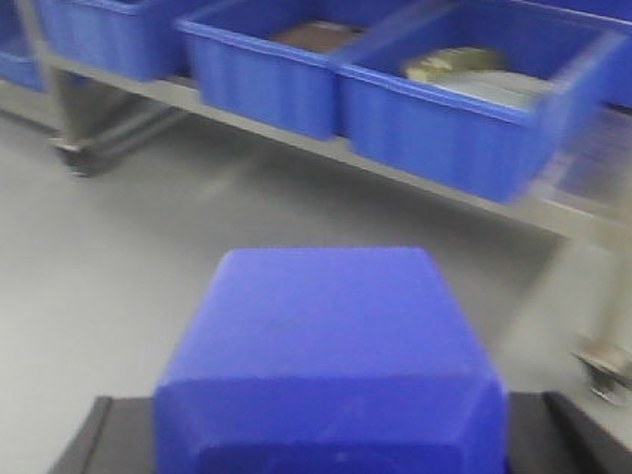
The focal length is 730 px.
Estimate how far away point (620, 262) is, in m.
1.19
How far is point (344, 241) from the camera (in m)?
1.80
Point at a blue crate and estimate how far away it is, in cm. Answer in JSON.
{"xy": [475, 146], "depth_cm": 120.3}
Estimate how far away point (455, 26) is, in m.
1.59
